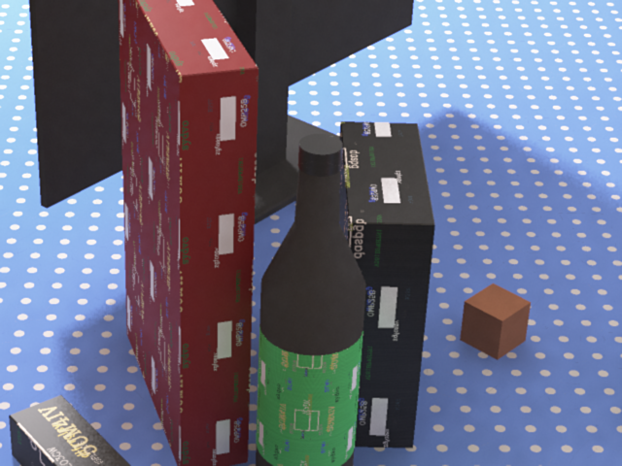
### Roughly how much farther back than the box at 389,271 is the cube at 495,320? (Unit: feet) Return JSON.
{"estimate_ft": 0.6}

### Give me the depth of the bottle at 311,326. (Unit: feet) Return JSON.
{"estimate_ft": 3.5}

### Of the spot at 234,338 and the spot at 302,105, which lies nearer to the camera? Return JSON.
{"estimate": "spot at 234,338"}

